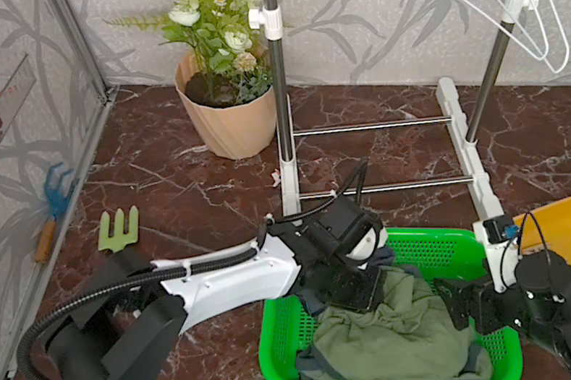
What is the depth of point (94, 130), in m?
1.213
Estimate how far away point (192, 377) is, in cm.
83.0
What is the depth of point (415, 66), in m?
1.237
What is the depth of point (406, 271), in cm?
85.3
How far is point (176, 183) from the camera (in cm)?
106.6
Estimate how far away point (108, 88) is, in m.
1.249
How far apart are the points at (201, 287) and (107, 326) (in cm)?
9.0
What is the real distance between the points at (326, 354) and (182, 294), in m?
0.366
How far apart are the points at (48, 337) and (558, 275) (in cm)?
50.3
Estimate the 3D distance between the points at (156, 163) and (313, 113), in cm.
34.8
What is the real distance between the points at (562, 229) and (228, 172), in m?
0.649
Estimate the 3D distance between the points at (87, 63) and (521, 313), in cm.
100.9
